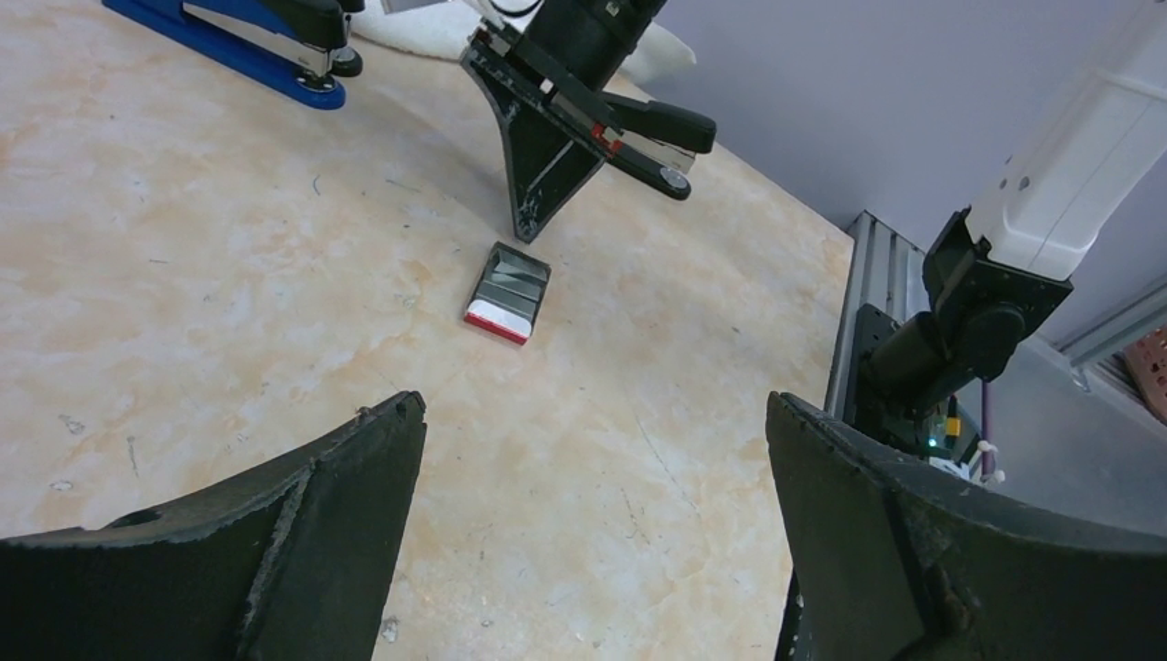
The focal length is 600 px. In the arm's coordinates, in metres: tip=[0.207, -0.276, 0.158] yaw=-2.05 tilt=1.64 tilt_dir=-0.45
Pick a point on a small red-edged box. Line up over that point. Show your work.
Small red-edged box: pixel (516, 276)
Going straight down, the gripper lands at: (461, 608)
Error right in the image ~ 0.001 m
Error up in the image ~ 0.196 m
Image right, in the arm's axes = (cos(yaw), sin(yaw)) = (cos(-2.05), sin(-2.05)) = (-0.461, -0.887)
Image up, in the arm's axes = (-sin(yaw), cos(yaw)) = (0.887, -0.461)
Move = error right * image right + error up * image up = 0.001 * (-0.461, -0.887) + 0.196 * (0.887, -0.461) = (0.173, -0.091) m
Goal = tip + move = (0.207, -0.276) + (0.173, -0.091) = (0.380, -0.367) m
Distance to move = sqrt(0.173**2 + (-0.091)**2) = 0.195 m
Lined up before moving (within 0.02 m)? 0.195 >= 0.02, so no
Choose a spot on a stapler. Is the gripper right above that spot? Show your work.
Stapler: pixel (277, 40)
Going straight down, the gripper lands at: (461, 608)
Error right in the image ~ -0.185 m
Error up in the image ~ 0.316 m
Image right, in the arm's axes = (cos(yaw), sin(yaw)) = (cos(-2.05), sin(-2.05)) = (-0.461, -0.887)
Image up, in the arm's axes = (-sin(yaw), cos(yaw)) = (0.887, -0.461)
Move = error right * image right + error up * image up = -0.185 * (-0.461, -0.887) + 0.316 * (0.887, -0.461) = (0.366, 0.018) m
Goal = tip + move = (0.207, -0.276) + (0.366, 0.018) = (0.573, -0.258) m
Distance to move = sqrt(0.366**2 + 0.018**2) = 0.366 m
Lined up (within 0.02 m)? 0.366 >= 0.02, so no
